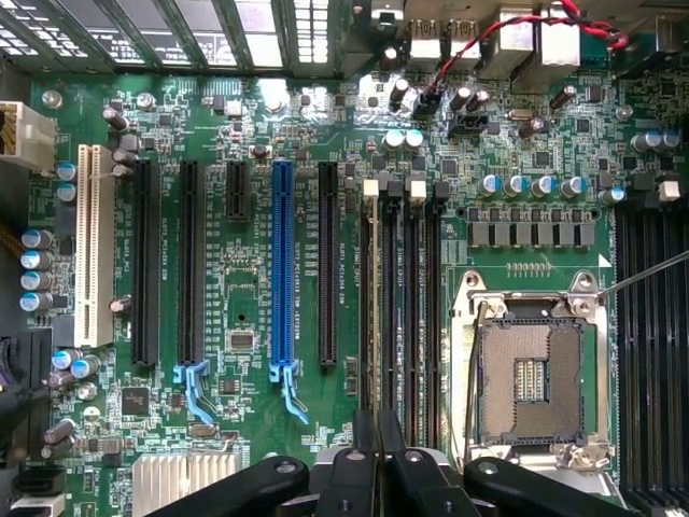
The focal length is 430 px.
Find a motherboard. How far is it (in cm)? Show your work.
Location: (264, 257)
Endpoints: (24, 296), (597, 291)
Size in pixels = √((597 - 24)² + (296 - 291)²) = 573 px
Actual size ≈ 26.3 cm
Depth = focal length × actual size / size in pixels = 430 × 26.3 / 573 = 19.7 cm
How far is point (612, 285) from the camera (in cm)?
20.4
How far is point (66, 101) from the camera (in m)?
0.19
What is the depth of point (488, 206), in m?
0.20
